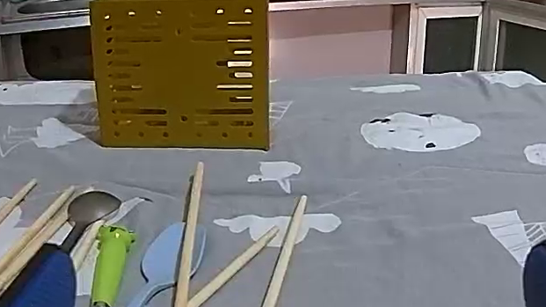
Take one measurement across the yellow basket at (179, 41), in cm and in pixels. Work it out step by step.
Physical size ≈ 15.0 cm
Edges: (92, 49), (268, 49)
Size in pixels = 268 - 92 = 176 px
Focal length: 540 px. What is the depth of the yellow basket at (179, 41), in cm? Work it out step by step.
Depth = focal length · physical size / size in pixels = 540 · 15.0 / 176 = 46.0 cm
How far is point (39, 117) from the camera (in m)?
0.505
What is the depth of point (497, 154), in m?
0.441
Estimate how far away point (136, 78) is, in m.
0.443
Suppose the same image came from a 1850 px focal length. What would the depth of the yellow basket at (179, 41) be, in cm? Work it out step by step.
Depth = focal length · physical size / size in pixels = 1850 · 15.0 / 176 = 157.7 cm
